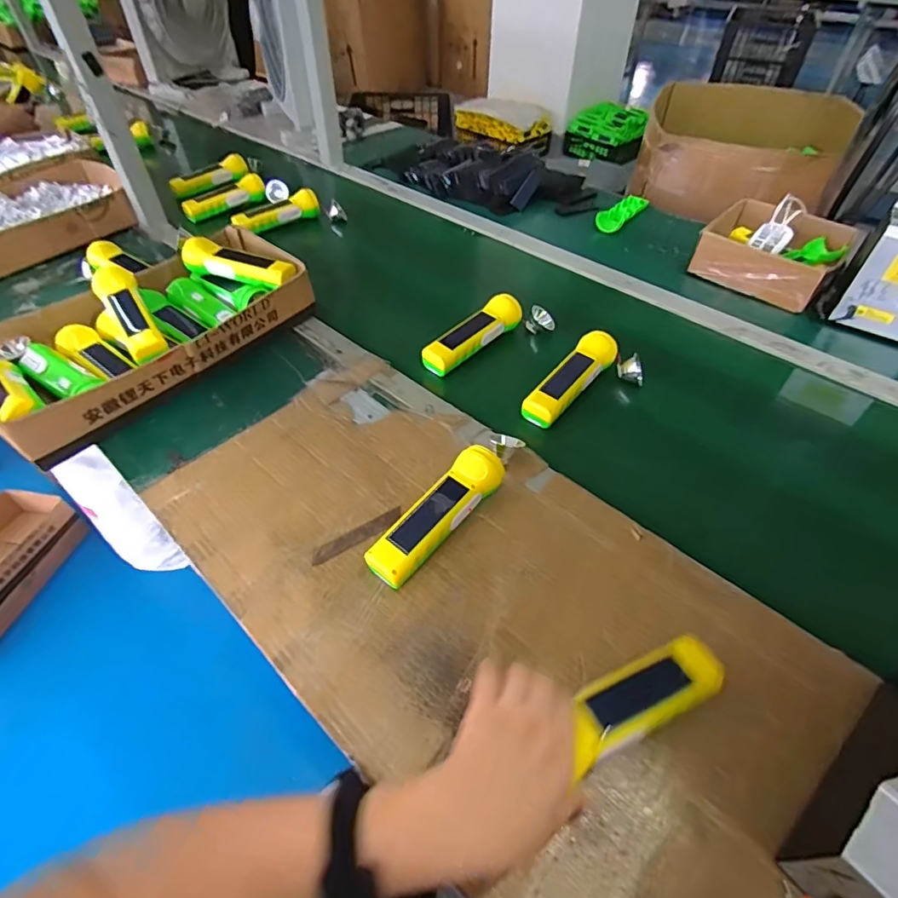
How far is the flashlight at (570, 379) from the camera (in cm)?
64.3
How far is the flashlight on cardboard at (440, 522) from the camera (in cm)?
49.9
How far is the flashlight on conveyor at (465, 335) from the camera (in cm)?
70.7
